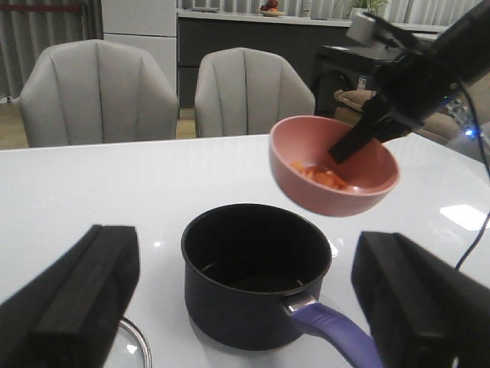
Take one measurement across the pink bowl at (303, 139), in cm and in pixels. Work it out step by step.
Real size ≈ 12.3 cm
Edges: (269, 138), (384, 195)
Size in pixels = √((384 - 269)² + (195 - 138)²) = 128 px
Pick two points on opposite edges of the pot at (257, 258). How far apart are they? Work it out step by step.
Real size ≈ 15.6 cm
Edges: (274, 348), (296, 215)
Size in pixels = √((296 - 274)² + (348 - 215)²) = 135 px
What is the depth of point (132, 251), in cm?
9.6
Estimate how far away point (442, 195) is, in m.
0.769
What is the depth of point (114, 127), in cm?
131.4
